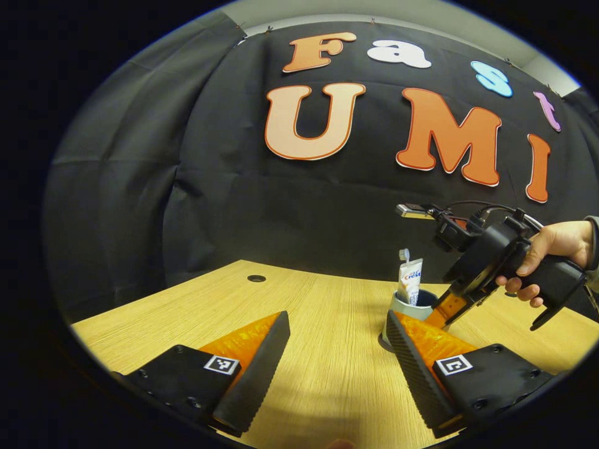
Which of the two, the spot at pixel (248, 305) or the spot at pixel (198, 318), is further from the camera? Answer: spot at pixel (248, 305)
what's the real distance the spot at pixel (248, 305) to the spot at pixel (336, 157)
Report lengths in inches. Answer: 19.4
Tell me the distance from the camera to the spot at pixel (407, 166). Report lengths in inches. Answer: 18.7
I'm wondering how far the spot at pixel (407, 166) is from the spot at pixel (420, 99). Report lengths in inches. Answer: 10.5
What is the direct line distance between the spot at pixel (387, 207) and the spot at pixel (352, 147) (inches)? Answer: 8.8
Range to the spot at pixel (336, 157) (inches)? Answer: 20.9
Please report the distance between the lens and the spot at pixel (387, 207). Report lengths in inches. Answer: 20.9
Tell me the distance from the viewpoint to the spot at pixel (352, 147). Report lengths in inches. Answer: 20.0
